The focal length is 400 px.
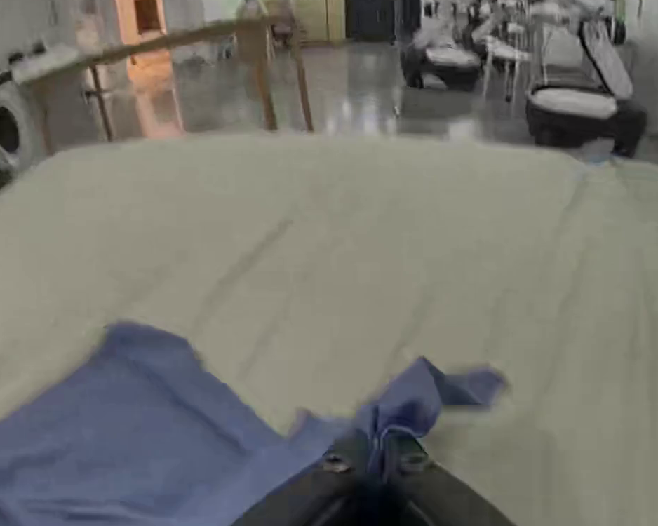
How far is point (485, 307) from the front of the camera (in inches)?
14.87

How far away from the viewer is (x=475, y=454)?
252 millimetres

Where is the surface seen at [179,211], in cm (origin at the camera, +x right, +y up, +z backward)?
(-24.5, 8.4, -62.1)

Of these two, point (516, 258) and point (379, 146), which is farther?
point (379, 146)

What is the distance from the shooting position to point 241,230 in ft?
1.802

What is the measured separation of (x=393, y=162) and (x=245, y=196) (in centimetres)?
27.8

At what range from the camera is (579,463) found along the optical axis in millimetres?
227

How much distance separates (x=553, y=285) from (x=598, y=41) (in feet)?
6.808

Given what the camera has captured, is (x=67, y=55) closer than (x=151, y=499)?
No

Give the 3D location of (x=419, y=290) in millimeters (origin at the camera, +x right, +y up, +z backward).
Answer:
(94, -29, -409)

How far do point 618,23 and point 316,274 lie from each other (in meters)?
2.314

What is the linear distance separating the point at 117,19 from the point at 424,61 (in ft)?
20.709

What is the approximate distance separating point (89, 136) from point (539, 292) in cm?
307.4

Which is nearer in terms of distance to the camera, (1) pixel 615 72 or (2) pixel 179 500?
(2) pixel 179 500

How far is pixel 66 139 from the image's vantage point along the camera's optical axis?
89.86 inches

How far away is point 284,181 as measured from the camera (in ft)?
2.211

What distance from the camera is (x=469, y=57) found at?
2991mm

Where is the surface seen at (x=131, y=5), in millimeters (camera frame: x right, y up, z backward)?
(-3781, 4690, -5847)

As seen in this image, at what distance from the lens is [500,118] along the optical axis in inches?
98.56

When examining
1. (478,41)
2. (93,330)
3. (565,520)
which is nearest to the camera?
(565,520)

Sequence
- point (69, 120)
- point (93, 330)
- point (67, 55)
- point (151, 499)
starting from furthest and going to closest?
point (69, 120)
point (67, 55)
point (93, 330)
point (151, 499)

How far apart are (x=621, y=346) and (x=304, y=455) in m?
0.309

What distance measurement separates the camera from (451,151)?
75.0cm
